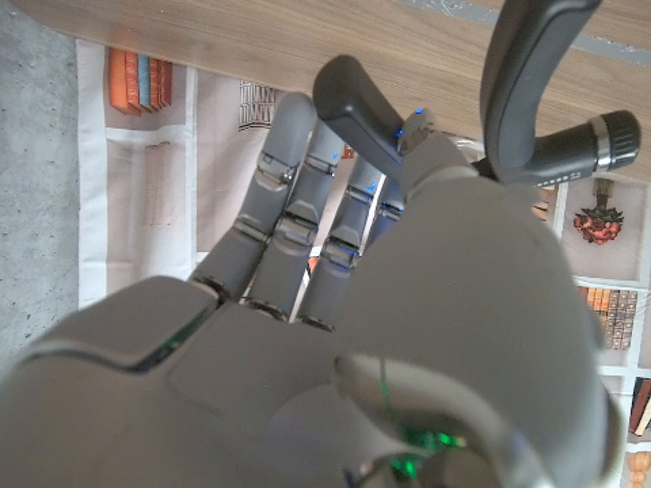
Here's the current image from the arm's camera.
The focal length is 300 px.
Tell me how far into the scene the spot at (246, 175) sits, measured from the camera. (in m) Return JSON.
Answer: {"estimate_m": 0.540}
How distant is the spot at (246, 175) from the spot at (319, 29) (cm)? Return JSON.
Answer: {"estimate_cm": 26.1}
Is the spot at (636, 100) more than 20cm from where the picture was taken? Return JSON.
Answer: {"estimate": true}
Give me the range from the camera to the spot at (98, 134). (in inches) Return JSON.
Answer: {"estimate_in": 21.0}
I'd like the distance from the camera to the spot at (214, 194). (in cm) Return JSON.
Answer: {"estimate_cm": 54.2}
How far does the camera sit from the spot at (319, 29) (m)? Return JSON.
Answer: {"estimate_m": 0.345}
